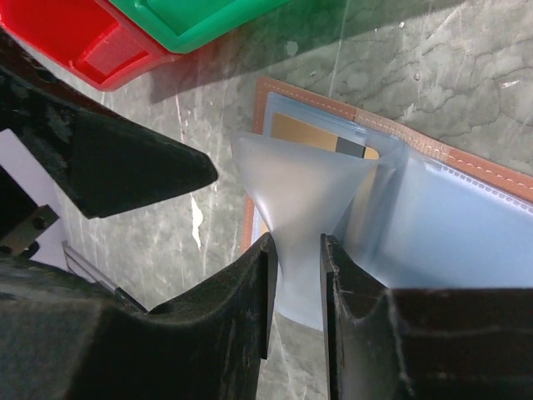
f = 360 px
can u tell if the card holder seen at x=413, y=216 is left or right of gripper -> right
